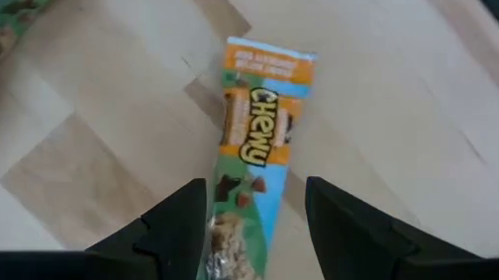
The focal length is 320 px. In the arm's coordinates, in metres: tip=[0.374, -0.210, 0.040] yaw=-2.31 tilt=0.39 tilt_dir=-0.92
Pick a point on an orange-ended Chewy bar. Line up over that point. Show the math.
Orange-ended Chewy bar: at (250, 189)
Spot straight below the gripper: (247, 184)
Error right in the image ≈ 0.001 m
Error up in the image ≈ -0.002 m
Image right, in the arm's axes = (cos(yaw), sin(yaw)) = (cos(-2.31), sin(-2.31)) = (-0.674, -0.739)
Image up, in the arm's axes = (-sin(yaw), cos(yaw)) = (0.739, -0.674)
Move = error right * image right + error up * image up = 0.001 * (-0.674, -0.739) + (-0.002) * (0.739, -0.674) = (-0.002, 0.001) m
Target = tip + move = (0.374, -0.210) + (-0.002, 0.001) = (0.372, -0.209) m
Length of the move = sqrt((-0.002)^2 + 0.001^2) = 0.002 m
Lined up to begin with (within 0.02 m)? 0.002 < 0.02, so yes
